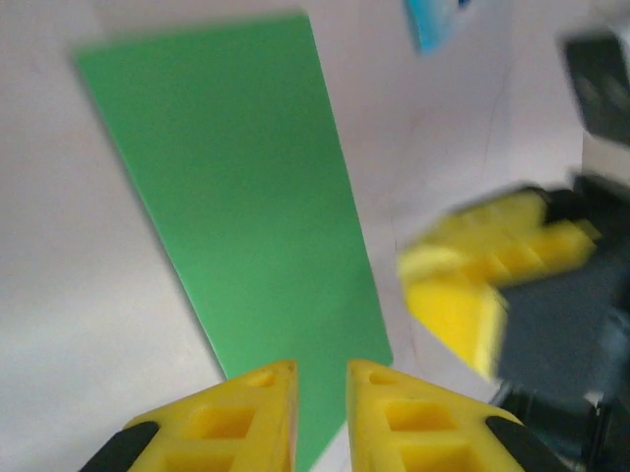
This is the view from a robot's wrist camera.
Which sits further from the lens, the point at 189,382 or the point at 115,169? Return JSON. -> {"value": "point at 189,382"}
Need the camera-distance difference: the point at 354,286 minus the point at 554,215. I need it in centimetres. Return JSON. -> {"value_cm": 5.3}
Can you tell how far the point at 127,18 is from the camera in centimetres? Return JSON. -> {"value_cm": 11.7}
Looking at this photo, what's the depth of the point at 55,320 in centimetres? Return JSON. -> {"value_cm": 11.2}
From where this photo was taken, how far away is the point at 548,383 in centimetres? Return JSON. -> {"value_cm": 13.1}
